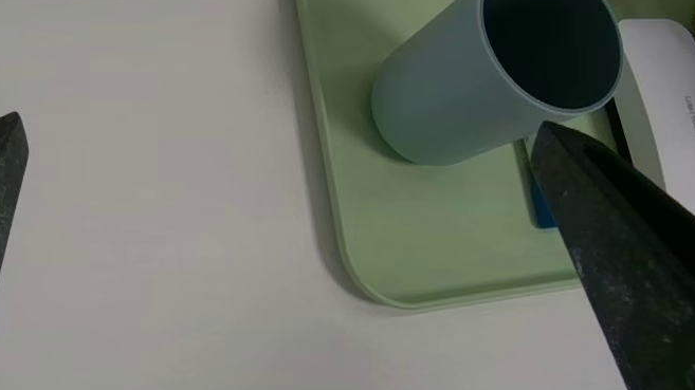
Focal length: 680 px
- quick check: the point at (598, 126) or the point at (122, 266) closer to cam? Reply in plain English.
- The point at (122, 266) is the nearer one.
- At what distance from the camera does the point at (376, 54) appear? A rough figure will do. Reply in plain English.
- About 380 mm.
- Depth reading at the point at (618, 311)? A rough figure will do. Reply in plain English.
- Roughly 107 mm.
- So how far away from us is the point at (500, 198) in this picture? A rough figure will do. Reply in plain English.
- 395 mm or so.
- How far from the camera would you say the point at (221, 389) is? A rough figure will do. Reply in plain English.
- About 305 mm from the camera.
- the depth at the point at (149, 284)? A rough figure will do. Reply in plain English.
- That's 300 mm.
